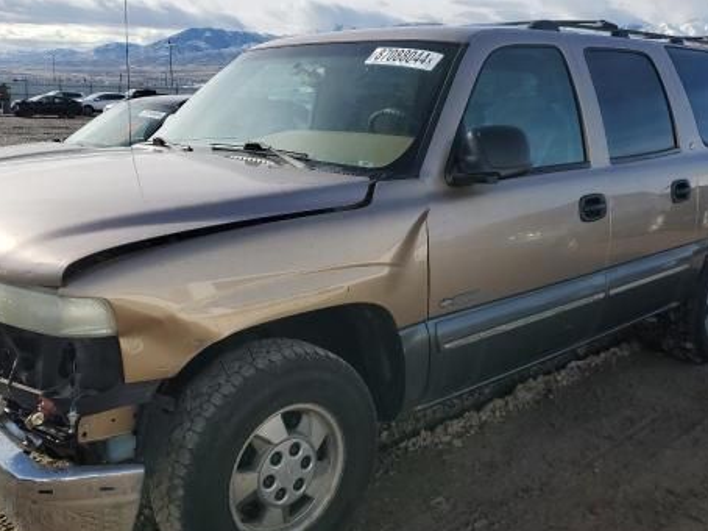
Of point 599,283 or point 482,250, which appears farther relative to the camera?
point 599,283

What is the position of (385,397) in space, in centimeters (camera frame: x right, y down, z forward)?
(13, 52, 317)

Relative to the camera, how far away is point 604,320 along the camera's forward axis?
4161mm

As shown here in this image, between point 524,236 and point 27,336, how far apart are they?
205cm

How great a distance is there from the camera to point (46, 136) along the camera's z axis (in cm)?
2280

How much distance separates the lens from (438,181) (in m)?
3.10

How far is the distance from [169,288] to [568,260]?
2.10m

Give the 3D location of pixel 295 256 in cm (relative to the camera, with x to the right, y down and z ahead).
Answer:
(-19, -3, 262)

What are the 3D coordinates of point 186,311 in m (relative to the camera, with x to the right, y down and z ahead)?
(-0.50, 0.14, 2.35)

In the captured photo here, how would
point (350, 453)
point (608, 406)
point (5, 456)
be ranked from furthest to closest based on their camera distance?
point (608, 406), point (350, 453), point (5, 456)

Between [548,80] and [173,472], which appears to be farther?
[548,80]

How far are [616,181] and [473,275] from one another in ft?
3.88

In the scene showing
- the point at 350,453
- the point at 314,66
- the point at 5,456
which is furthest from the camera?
the point at 314,66

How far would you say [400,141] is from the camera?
10.4 feet

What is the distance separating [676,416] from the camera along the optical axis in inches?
174

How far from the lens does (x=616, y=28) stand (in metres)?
4.58

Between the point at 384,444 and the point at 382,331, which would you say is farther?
the point at 384,444

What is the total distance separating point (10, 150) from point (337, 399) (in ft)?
9.11

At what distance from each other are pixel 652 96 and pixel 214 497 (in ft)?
10.8

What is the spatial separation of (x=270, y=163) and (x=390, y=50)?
0.77 meters

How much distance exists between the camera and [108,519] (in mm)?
2313

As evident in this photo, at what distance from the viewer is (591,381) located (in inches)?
190

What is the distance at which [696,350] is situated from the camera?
16.7 ft
